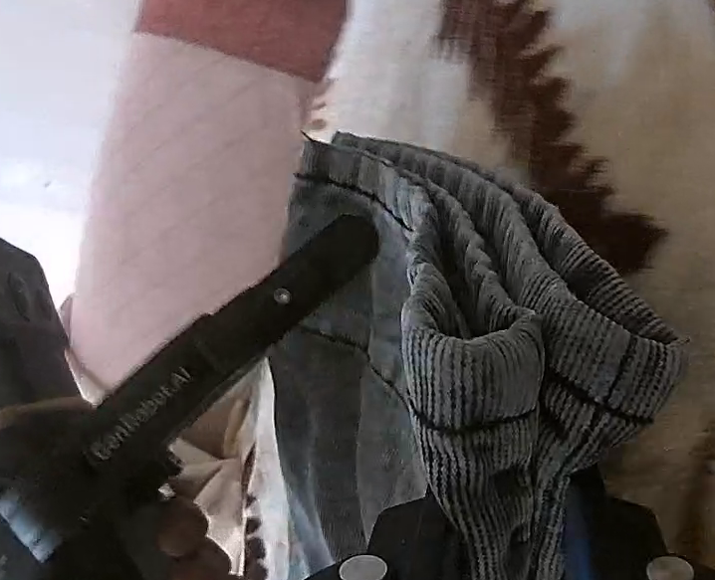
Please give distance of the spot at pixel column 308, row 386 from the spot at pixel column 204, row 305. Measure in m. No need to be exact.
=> Roughly 0.40 meters.
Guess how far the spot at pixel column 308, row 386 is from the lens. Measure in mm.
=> Roughly 179 millimeters.
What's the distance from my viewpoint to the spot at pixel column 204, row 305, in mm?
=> Roughly 555 millimeters.
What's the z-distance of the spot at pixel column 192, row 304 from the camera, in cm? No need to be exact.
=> Roughly 55 centimeters.
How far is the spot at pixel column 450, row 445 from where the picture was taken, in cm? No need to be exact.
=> Roughly 10 centimeters.
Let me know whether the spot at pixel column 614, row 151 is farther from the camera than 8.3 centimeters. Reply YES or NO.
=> YES.
